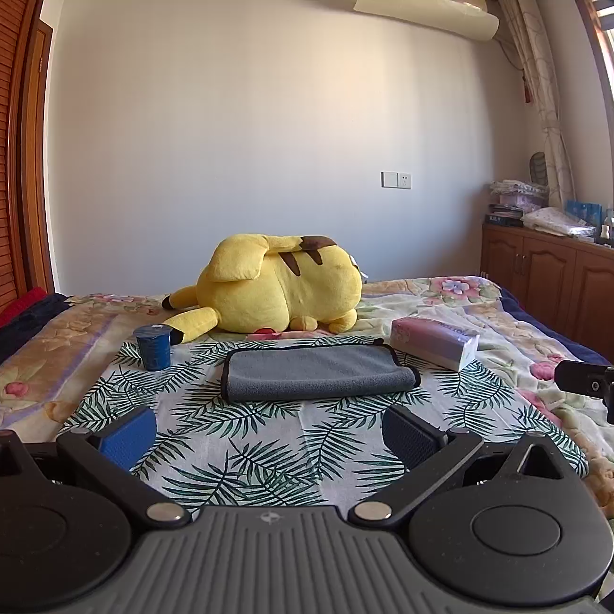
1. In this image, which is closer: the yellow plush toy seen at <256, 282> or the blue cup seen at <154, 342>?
blue cup
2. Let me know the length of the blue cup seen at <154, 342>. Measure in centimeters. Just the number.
8.0
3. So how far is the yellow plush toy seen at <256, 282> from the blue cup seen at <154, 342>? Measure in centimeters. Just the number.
28.5
